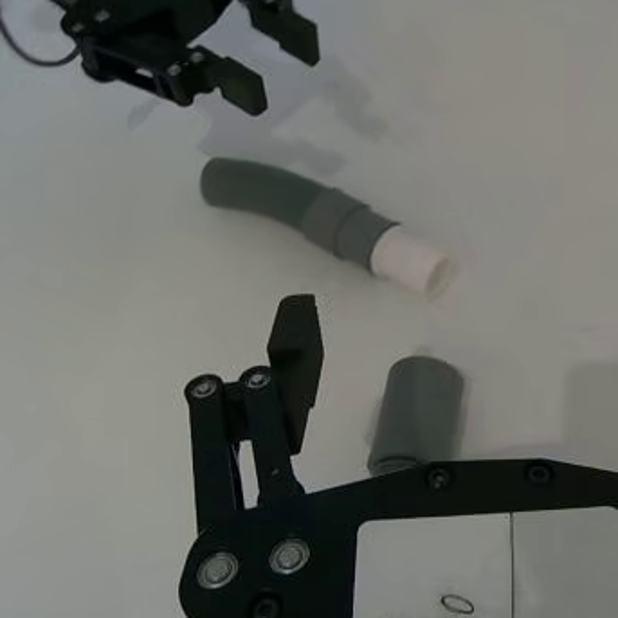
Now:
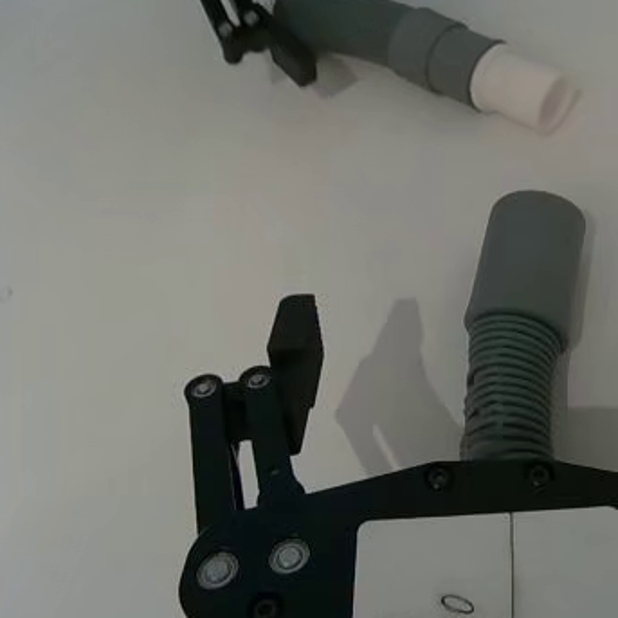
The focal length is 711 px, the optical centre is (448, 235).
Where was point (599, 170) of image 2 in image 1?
[474, 334]
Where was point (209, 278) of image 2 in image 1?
[130, 421]
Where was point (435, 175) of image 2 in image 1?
[339, 333]
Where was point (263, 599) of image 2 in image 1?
on the gripper
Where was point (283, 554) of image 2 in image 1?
on the gripper
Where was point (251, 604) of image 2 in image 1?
on the gripper
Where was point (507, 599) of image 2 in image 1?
on the gripper
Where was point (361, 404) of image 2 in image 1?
hidden
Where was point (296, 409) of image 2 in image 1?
on the gripper
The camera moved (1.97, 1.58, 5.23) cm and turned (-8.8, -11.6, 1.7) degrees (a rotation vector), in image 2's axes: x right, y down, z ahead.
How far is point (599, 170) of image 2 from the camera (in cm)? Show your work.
Same point in image 1: (474, 334)
Lens distortion: small
With the camera's turn undone = (474, 334) rotated by (8.8, 11.6, -1.7) degrees = (622, 222)
Shift in y = 222 - 170 = 52 px
Pixels from centre = 222 - 235 = -13 px
Depth = (focal length × move down - pixels from centre × move ahead) / shift = (711 × 1.58 - (-13) × 5.23) / 52 = (1123.38 - (-67.99)) / 52 = 1191.37 / 52 = 22.9 cm
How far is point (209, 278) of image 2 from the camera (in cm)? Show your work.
Same point in image 1: (130, 421)
Lens distortion: small
With the camera's turn undone = (130, 421) rotated by (8.8, 11.6, -1.7) degrees = (300, 306)
Shift in x = 300 - 209 = 91 px
Pixels from centre = 300 - 448 = -148 px
Depth = (focal length × move right - pixels from centre × move ahead) / shift = (711 × 1.97 - (-148) × 5.23) / 91 = (1400.67 - (-774.04)) / 91 = 2174.71 / 91 = 23.9 cm
